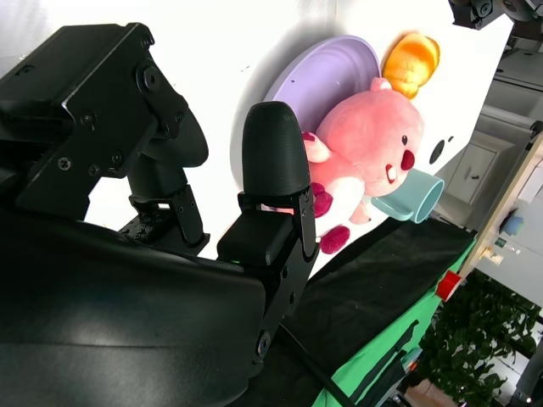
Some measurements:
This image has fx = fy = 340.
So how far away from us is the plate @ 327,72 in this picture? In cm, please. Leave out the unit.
33.5
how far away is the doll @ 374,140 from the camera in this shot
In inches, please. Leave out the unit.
12.4
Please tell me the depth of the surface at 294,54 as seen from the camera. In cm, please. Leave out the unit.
30.1
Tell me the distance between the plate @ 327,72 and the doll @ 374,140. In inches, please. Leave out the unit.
3.4
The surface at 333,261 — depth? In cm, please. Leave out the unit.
103.1
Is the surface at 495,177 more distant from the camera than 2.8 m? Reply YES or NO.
NO.
